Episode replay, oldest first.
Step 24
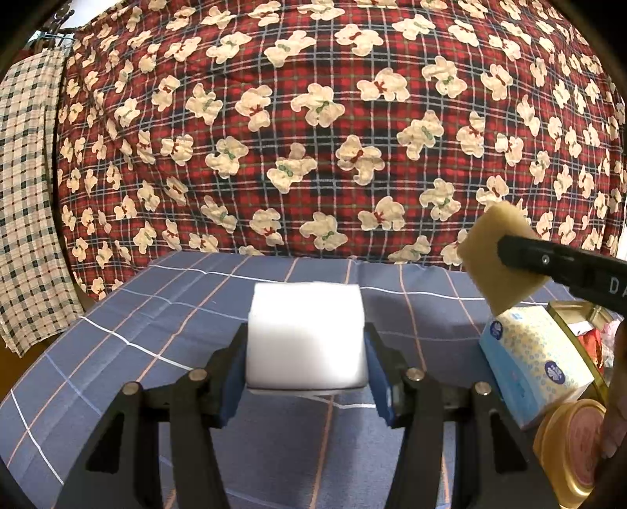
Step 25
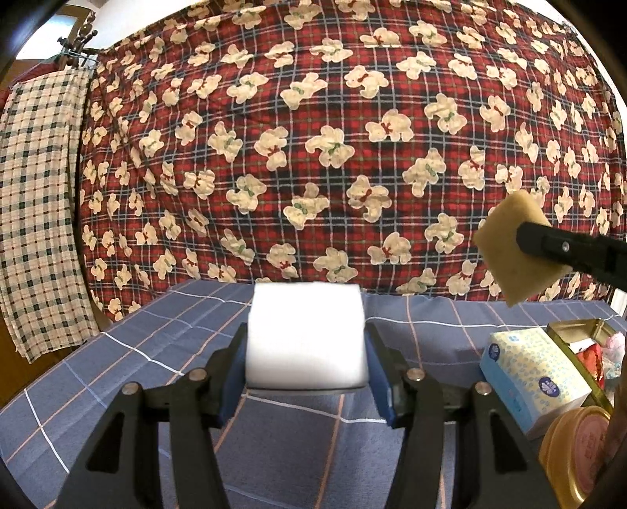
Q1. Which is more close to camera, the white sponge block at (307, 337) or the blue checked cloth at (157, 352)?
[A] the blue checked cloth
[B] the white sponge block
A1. B

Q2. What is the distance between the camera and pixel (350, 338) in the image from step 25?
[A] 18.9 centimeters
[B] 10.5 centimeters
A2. B

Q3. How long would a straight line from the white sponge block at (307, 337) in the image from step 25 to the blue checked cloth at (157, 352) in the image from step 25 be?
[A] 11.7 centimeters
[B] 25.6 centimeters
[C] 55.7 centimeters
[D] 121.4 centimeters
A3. B

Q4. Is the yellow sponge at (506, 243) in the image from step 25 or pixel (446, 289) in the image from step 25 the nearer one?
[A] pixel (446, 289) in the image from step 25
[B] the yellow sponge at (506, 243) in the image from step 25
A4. B

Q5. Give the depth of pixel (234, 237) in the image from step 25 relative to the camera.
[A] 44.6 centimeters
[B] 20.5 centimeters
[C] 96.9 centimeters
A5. A

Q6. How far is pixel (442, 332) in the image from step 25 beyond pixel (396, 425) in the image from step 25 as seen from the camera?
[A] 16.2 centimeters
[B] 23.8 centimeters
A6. B

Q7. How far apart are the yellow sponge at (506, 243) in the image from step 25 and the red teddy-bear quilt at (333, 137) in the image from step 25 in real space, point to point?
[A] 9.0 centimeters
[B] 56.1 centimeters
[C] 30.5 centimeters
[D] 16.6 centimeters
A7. C

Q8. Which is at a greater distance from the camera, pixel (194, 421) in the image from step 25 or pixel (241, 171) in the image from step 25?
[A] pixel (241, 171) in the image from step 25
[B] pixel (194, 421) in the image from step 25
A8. A

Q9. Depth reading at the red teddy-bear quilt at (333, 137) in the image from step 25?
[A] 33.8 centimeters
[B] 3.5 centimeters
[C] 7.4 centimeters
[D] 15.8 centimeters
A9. A

